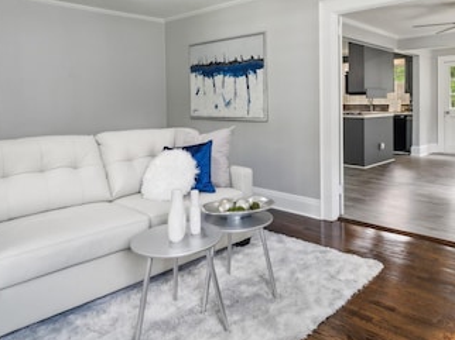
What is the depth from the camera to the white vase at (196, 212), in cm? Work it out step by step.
Opposite edges: (195, 189), (194, 236)
Physical span across the view ≈ 25.6 cm
Span in the image = √((195 − 194)² + (236 − 189)²) = 47 px
Focal length ≈ 370 px
Depth = focal length × physical span / span in the image = 370 × 25.6 / 47 = 201.5 cm
